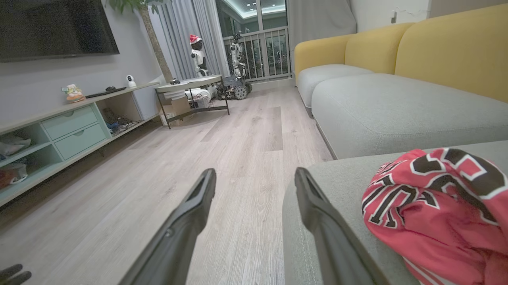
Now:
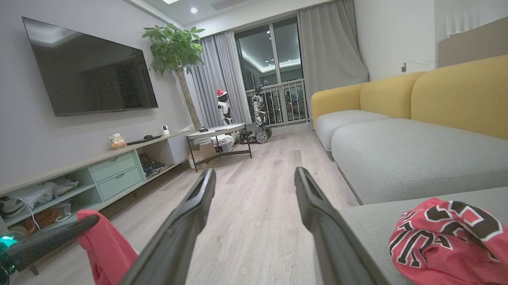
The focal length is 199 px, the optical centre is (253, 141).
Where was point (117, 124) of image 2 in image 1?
[71, 72]
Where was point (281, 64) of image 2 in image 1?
[264, 9]
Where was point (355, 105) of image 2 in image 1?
[339, 59]
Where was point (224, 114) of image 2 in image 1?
[199, 65]
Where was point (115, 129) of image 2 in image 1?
[69, 78]
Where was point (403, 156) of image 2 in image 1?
[384, 110]
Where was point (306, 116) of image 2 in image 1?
[289, 71]
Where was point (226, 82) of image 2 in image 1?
[200, 26]
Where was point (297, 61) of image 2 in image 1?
[282, 8]
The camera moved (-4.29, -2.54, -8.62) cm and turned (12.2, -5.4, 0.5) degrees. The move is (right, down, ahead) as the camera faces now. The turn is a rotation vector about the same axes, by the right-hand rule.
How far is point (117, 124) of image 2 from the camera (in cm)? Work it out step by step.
Match in image 1: (71, 72)
Lens distortion: too large to triangulate
Depth by eye ≈ 208.0 cm
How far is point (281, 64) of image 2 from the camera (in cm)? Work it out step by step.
Match in image 1: (264, 9)
Lens distortion: small
With the camera's turn undone = (264, 9) rotated by (-12.2, 5.4, -0.5) degrees = (280, 62)
Parallax in y = 62 - 64 = -2 px, too small to triangulate
Depth by eye ≈ 395.5 cm
